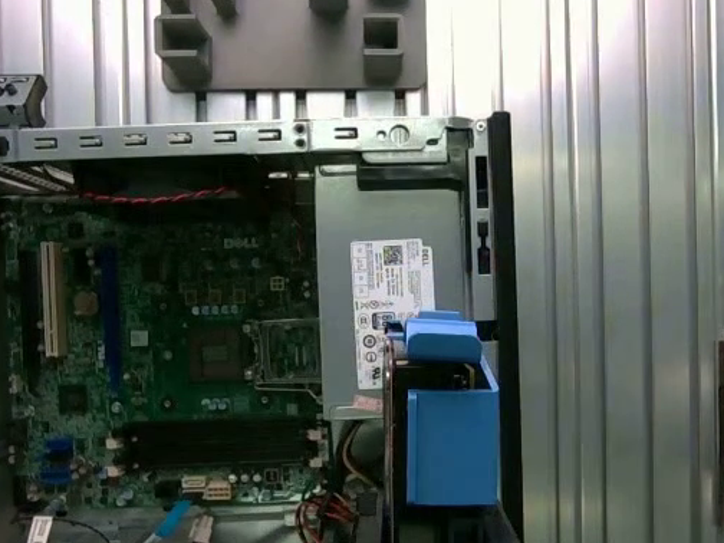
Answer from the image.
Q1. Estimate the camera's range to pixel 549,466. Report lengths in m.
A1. 0.449m.

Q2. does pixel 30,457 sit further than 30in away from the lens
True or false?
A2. False.

